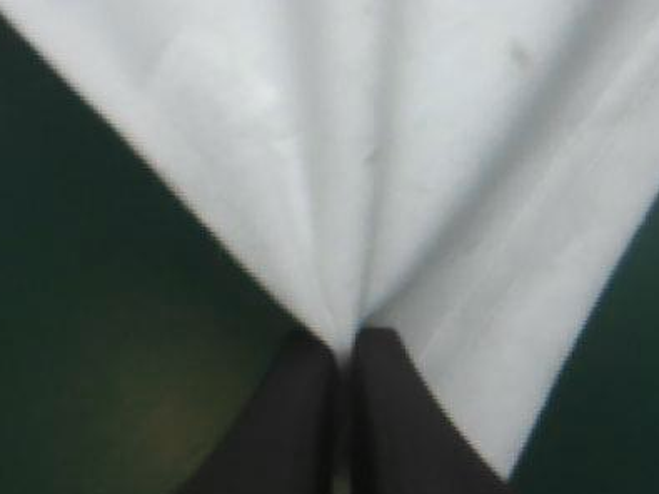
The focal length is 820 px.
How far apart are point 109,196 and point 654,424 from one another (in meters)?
0.171

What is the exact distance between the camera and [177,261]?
24.5 cm

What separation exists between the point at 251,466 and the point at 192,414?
17.6 cm

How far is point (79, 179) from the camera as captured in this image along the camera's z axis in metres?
0.244

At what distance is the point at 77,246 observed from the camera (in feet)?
0.816

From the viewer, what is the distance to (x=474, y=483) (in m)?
0.080

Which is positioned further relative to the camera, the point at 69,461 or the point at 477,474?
the point at 69,461

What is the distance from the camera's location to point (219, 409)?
252 mm

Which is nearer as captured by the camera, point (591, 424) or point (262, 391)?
point (262, 391)

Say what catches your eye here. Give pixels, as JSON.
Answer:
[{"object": "T-shirt", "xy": [364, 112]}]

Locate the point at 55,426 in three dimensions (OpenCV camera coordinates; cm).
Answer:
(-8.4, 5.4, 26.2)

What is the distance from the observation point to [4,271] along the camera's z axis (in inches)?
10.01

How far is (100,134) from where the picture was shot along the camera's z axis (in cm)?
24.0

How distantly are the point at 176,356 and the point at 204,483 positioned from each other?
0.175 meters

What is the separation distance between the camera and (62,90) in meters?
0.238

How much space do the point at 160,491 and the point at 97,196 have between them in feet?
0.300

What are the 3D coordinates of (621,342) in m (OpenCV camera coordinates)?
(0.083, 0.027, 0.237)

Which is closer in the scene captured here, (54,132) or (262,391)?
(262,391)
